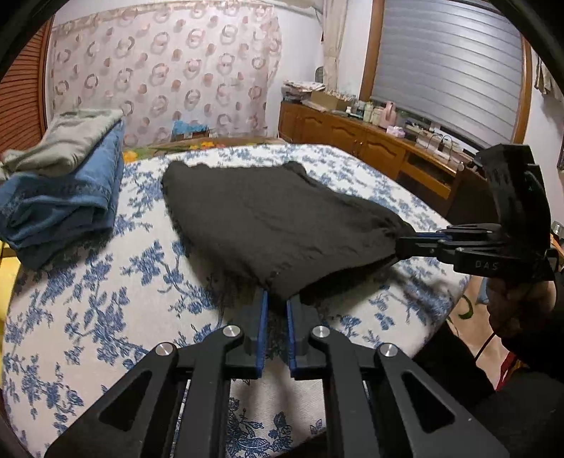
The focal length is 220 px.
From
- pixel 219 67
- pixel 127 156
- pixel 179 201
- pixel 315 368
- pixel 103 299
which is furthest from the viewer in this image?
pixel 219 67

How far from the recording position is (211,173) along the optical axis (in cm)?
29.1

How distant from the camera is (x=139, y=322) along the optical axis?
127 millimetres

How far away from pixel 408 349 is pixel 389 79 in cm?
212.3

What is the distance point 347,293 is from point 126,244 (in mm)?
223

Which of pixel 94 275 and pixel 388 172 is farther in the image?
pixel 388 172

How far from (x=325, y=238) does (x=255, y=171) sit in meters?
0.17

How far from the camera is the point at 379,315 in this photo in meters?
0.17

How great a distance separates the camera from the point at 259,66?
1726 millimetres

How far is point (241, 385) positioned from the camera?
11.0 centimetres

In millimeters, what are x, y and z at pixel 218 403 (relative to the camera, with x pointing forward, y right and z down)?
(44, -17, 47)

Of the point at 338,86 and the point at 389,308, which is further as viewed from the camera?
the point at 338,86

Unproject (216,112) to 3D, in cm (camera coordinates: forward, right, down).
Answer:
(184.0, -62.2, -112.6)

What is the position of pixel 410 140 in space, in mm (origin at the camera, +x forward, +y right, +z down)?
(1386, 987, -689)

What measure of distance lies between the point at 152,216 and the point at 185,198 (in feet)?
0.16

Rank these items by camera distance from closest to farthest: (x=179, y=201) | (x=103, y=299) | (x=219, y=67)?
1. (x=103, y=299)
2. (x=179, y=201)
3. (x=219, y=67)

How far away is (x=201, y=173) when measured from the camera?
0.28m

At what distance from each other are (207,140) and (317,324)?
4.943 feet

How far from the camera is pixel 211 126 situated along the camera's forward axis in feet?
6.22

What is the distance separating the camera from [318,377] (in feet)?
0.21

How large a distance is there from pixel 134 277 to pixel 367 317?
20.4 centimetres

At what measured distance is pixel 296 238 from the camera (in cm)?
18.0

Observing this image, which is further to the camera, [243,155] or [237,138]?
[237,138]
